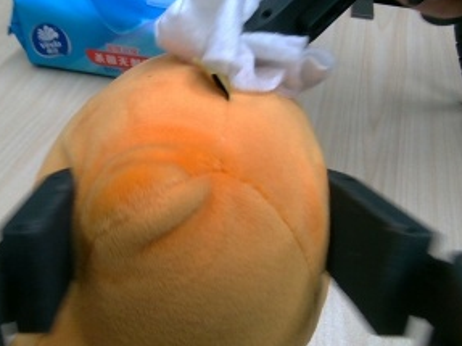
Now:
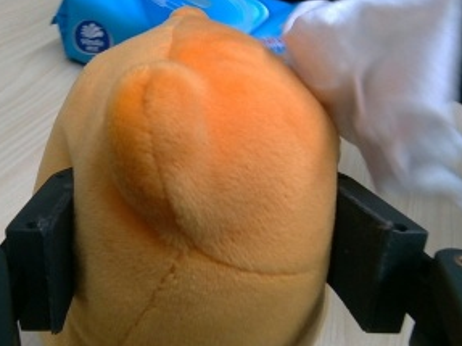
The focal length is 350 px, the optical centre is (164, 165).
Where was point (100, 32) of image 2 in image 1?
[56, 33]
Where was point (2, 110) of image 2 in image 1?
out of view
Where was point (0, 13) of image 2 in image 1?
out of view
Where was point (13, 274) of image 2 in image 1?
on the gripper
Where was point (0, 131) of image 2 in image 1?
out of view
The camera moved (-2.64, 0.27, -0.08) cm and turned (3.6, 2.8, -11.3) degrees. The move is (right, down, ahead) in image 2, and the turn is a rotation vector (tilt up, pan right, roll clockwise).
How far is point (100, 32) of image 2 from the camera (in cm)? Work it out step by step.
In image 1: (56, 33)
Lens distortion: small
With the camera's turn undone = (56, 33) rotated by (-3.6, -2.8, 11.3) degrees = (66, 36)
Shift in x = 66 - 100 = -34 px
Pixels from centre = 66 - 164 = -98 px
Depth = (focal length · move right - pixels from centre · move ahead) / shift = (350 · (-2.64) - (-98) · (-0.08)) / (-34) = (-924 - 7.84) / (-34) = -931.84 / (-34) = 27.4 cm
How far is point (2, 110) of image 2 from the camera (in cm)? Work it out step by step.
In image 1: out of view, so can't triangulate
Estimated depth ≈ 25.1 cm
